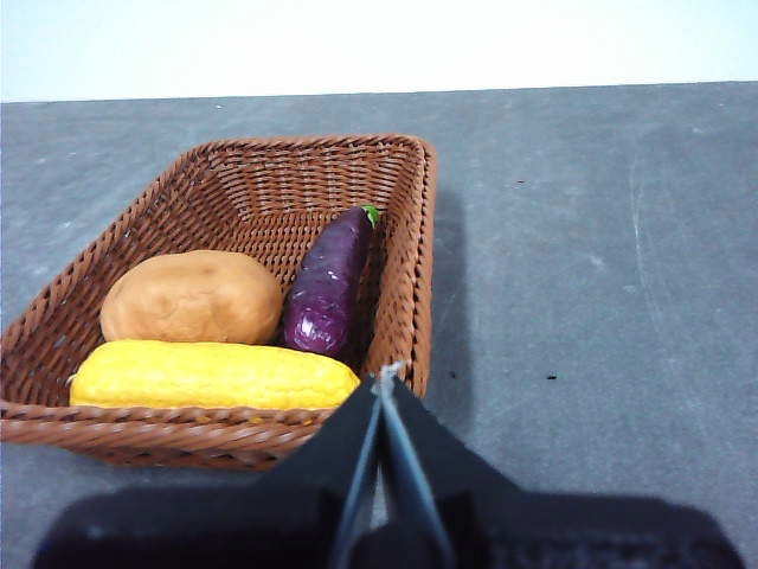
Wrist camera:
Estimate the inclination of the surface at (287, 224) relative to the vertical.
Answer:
88 degrees
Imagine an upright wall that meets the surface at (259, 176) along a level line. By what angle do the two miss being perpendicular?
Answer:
74 degrees
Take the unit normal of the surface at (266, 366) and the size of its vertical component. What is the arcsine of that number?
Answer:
83 degrees
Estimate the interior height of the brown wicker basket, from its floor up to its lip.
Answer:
5.6 centimeters
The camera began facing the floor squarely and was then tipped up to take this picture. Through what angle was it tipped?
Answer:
54 degrees
